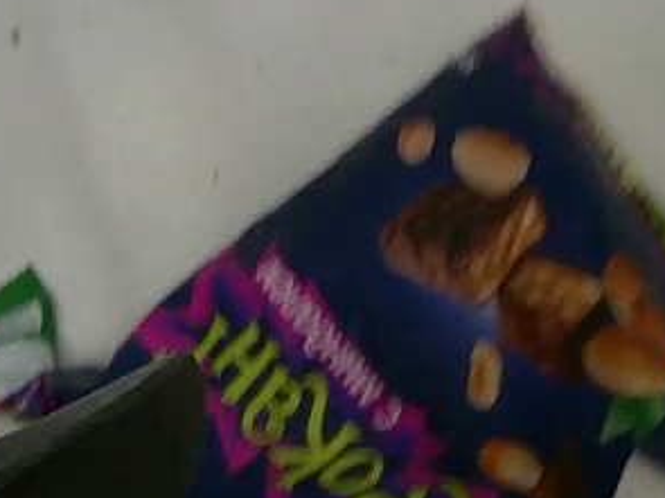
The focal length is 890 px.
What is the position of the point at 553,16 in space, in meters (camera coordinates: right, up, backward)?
(0.089, 0.093, -0.349)

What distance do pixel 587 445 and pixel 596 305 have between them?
4.1 cm

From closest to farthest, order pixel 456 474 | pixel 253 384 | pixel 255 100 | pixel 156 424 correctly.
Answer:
pixel 156 424
pixel 456 474
pixel 253 384
pixel 255 100

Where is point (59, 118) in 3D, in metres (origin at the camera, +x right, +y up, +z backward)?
(-0.107, 0.052, -0.376)

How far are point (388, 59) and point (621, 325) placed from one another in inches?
6.18

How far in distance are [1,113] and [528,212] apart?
227 millimetres

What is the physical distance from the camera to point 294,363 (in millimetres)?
271

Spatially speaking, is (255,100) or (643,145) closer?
(643,145)

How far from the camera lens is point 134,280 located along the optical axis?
1.148 feet

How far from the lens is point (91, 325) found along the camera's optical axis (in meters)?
0.348

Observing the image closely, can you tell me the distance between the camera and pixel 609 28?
1.126ft

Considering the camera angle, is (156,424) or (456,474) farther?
(456,474)

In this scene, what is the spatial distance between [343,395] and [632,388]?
3.33 inches

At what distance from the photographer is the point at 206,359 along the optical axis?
0.282 metres

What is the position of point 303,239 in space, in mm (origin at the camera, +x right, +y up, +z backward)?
(-9, 3, -287)

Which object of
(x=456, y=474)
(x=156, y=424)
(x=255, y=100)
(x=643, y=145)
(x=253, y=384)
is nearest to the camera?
(x=156, y=424)

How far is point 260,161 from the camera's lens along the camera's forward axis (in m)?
0.355

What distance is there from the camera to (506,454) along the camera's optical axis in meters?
0.245

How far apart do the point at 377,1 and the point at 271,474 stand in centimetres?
20.0

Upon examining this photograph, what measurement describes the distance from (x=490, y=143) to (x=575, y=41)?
0.311ft

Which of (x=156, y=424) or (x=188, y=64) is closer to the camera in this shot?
(x=156, y=424)

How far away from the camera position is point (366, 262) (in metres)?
0.275

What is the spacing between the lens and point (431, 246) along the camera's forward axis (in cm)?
26.8
